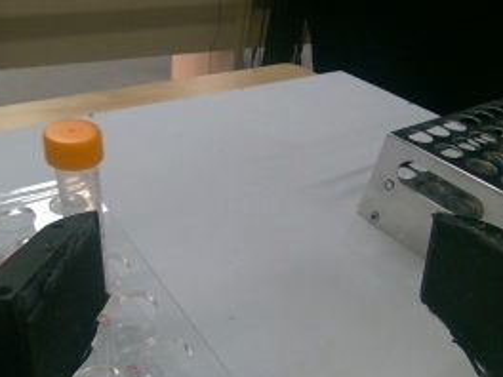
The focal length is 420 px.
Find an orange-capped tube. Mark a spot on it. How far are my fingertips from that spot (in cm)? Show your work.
Where the fingertips would meet: at (257, 235), depth ≈ 11.2 cm
Orange-capped tube: at (73, 138), depth ≈ 14.8 cm
Forward = object depth − fingertip depth = 14.8 − 11.2 = 3.6 cm
Right of the fingertips ≈ -6.2 cm
Down from the fingertips ≈ -3.4 cm
Straight-line distance = √(forward² + right² + down²) = √(3.6² + (-6.2)² + (-3.4)²) = 7.9 cm
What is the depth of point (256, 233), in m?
0.310
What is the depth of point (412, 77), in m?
1.155
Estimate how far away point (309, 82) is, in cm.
57.3
